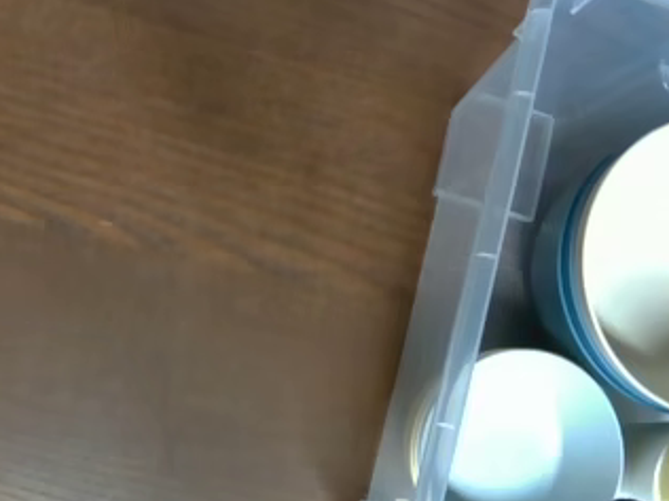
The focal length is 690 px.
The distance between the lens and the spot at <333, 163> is 46 cm.
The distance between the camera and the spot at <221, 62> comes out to 45 cm.
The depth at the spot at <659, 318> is 46 cm.
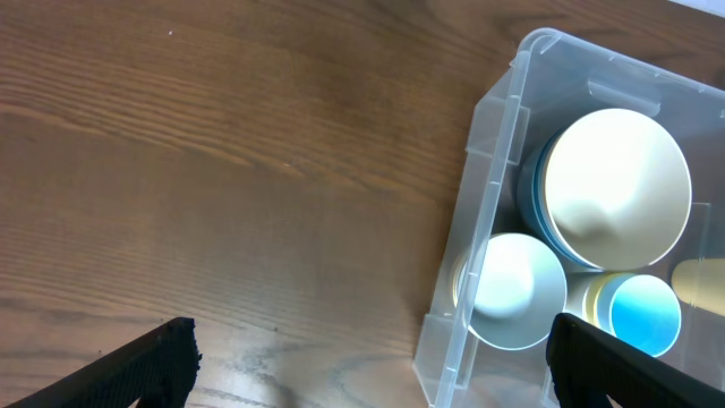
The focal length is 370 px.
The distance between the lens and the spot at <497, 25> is 48 cm.
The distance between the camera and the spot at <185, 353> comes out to 9 cm.
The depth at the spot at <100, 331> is 38 cm.
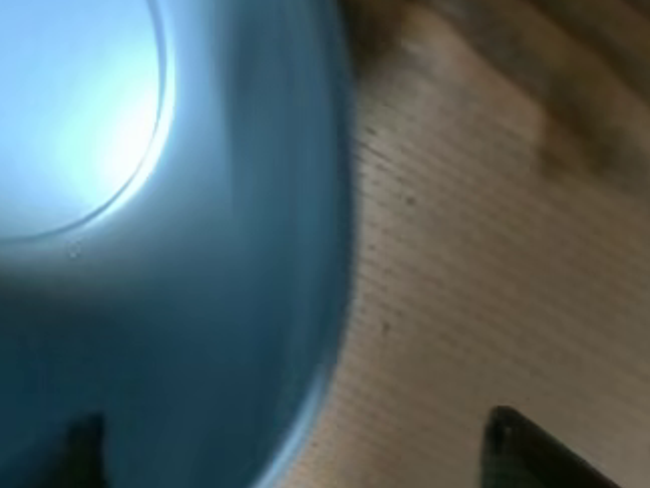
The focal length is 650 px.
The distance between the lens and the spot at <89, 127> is 12 cm.
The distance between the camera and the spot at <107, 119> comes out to 12 cm.
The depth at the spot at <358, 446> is 18 cm.
